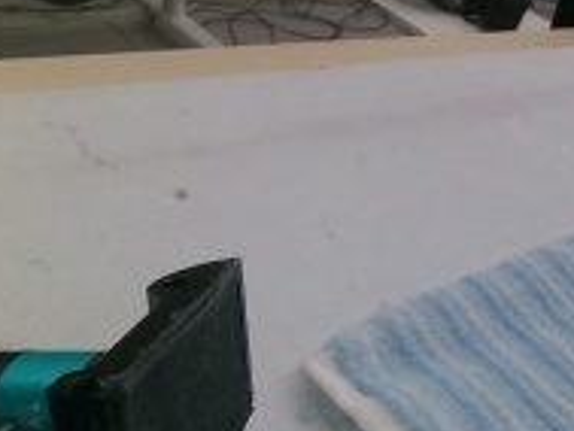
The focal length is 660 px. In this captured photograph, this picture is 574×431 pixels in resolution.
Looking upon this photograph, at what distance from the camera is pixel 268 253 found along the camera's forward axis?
239mm

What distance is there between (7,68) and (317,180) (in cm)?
15.4

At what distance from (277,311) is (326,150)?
0.109 metres

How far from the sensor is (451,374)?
0.196 meters

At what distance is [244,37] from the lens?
1.989 meters

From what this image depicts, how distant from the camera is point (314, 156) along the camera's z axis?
11.75 inches

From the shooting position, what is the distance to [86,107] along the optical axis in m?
0.311

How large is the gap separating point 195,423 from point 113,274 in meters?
0.151

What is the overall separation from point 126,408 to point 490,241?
217 millimetres

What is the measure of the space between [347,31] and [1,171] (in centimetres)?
198.8

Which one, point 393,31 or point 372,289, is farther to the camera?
point 393,31

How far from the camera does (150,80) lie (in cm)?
33.9

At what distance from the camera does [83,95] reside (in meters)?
0.319

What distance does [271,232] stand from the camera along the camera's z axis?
0.820 ft

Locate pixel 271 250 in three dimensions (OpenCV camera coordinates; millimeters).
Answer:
(-4, 13, 241)

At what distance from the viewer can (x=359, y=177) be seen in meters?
0.288

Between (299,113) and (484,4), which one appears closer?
(299,113)

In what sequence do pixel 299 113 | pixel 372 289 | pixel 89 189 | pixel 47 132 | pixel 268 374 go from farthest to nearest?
pixel 299 113
pixel 47 132
pixel 89 189
pixel 372 289
pixel 268 374

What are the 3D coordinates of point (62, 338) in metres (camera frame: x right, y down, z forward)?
(-0.062, 0.035, 0.200)

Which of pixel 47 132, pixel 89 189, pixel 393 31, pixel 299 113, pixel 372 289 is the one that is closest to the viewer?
pixel 372 289

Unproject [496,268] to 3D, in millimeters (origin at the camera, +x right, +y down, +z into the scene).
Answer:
(80, 20, 242)

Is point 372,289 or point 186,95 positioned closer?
point 372,289

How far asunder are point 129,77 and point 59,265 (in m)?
0.142
